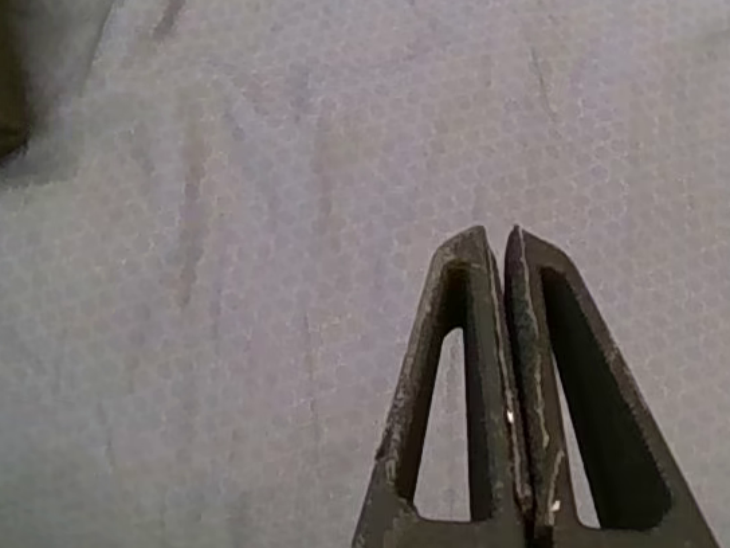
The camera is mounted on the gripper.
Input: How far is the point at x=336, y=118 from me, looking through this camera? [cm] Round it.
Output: 29 cm.
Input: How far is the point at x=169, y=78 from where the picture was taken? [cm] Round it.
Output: 30 cm.
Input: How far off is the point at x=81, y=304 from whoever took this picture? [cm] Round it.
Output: 27 cm.
